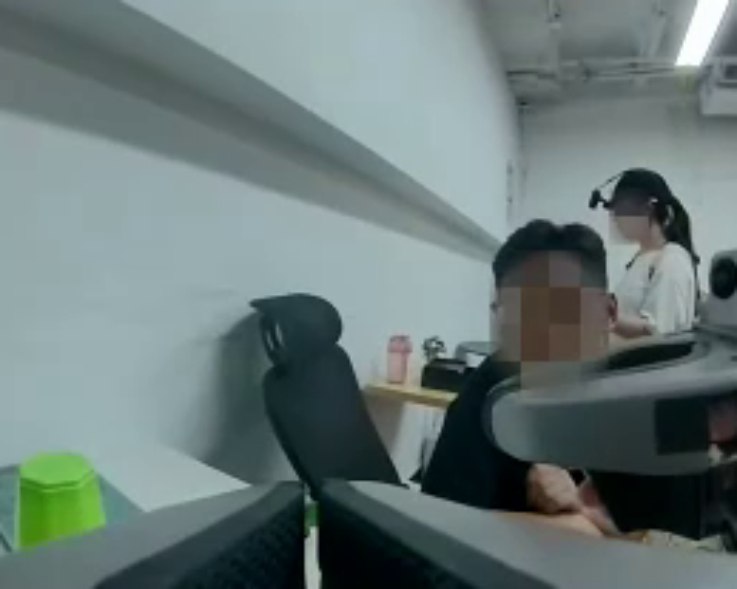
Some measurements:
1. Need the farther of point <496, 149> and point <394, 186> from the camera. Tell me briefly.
Point <496, 149> sits farther back.
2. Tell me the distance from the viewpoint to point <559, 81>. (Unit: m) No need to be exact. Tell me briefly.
The depth is 3.8m.
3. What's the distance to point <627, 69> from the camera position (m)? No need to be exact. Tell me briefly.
Maybe 3.4m.
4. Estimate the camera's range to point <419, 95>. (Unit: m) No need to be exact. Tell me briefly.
1.6m.
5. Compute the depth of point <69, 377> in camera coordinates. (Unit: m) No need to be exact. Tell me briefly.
Point <69, 377> sits about 0.6m away.
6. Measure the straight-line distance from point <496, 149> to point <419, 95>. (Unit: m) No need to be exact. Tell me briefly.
Roughly 1.8m in a straight line.
